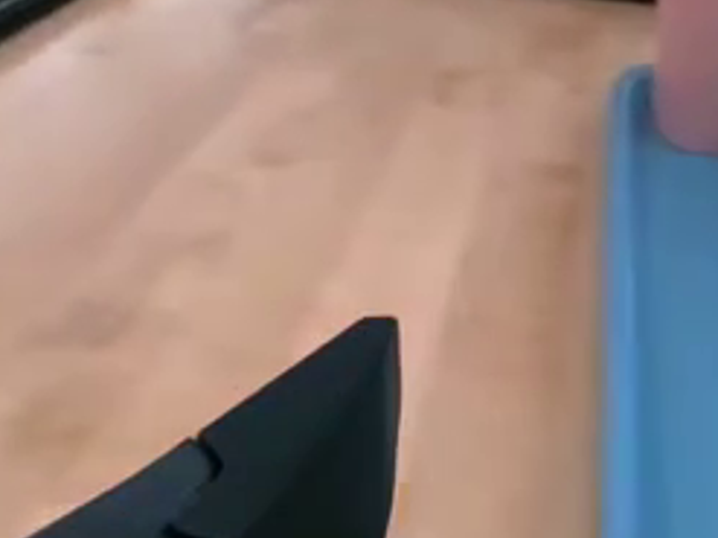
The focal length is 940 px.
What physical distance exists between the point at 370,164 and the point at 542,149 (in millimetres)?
92

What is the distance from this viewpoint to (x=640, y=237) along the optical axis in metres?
0.413

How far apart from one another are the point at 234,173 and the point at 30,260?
0.104m

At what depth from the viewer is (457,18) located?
0.662m

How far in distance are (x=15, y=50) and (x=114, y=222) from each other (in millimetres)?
223

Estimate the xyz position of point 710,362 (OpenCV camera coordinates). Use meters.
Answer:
(0.132, 0.035, 0.345)

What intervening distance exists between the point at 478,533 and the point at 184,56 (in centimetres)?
39.7

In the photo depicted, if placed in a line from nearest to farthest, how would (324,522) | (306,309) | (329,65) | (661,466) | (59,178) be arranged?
(324,522)
(661,466)
(306,309)
(59,178)
(329,65)

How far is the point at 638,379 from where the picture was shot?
326 millimetres

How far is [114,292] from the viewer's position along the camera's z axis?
1.268 feet

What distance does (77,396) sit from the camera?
0.338 meters

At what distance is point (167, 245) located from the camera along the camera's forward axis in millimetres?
414

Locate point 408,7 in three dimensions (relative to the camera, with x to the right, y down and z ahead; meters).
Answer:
(0.037, -0.192, 0.678)

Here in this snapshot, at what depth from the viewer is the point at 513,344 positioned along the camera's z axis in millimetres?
358

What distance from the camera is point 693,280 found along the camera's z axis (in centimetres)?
38.7

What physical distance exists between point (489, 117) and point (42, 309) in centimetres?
26.1

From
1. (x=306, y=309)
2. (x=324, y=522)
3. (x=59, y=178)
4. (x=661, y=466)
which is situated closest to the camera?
(x=324, y=522)

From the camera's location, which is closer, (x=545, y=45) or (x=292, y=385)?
(x=292, y=385)

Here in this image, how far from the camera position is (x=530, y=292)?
1.261 ft

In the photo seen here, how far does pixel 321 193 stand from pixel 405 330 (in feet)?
0.357

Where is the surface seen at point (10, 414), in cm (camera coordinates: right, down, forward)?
(-11.2, 4.6, 33.0)

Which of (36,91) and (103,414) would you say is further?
(36,91)

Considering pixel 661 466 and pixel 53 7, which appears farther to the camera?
pixel 53 7
